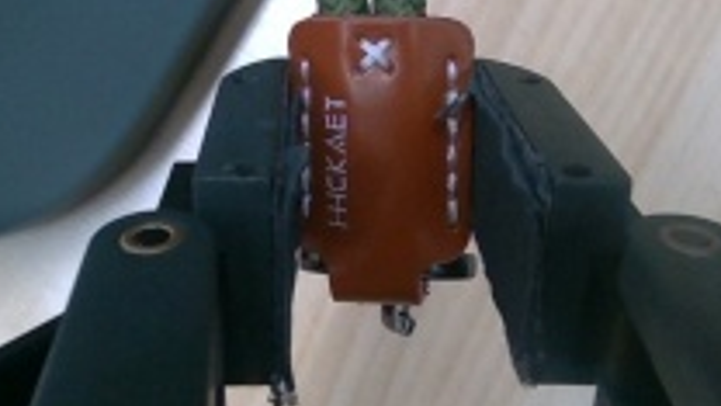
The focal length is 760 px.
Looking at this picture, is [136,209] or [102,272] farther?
[136,209]

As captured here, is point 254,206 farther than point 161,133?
No

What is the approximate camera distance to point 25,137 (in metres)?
0.224

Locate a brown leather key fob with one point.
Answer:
(379,150)

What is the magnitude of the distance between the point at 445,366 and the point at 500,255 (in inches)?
5.54

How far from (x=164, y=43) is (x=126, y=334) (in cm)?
17.4

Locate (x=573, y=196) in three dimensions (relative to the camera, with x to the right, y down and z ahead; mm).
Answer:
(22, -1, 78)

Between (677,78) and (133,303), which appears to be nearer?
(133,303)

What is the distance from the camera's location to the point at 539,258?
0.081 meters

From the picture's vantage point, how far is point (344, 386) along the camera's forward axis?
22.7 centimetres

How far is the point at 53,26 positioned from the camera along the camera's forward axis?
0.222 m

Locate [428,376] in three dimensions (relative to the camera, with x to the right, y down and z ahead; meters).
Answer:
(0.019, 0.050, 0.226)

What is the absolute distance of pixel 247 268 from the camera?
81mm

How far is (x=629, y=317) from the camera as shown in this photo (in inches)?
3.09

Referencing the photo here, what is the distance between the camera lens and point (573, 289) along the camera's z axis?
3.22 inches

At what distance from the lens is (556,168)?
80 millimetres

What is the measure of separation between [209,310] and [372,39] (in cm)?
4.3
